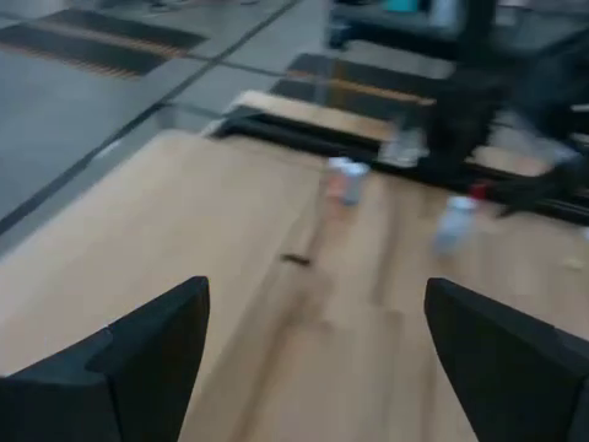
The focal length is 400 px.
spatial distance the spot at pixel (109, 248) to the spot at pixel (394, 284) (metres):
0.34
farther from lens, the spot at pixel (481, 165) or the spot at pixel (109, 248):
spot at pixel (481, 165)
more remote of the spot at pixel (104, 248) and the spot at pixel (372, 222):
spot at pixel (372, 222)
foreground pick, the spot at pixel (476, 268) vs the spot at pixel (500, 313):
spot at pixel (500, 313)
dist the spot at pixel (476, 268) to the spot at pixel (481, 165) (metres):
0.23
the spot at pixel (394, 284) distance from viewpoint (metres):
0.51
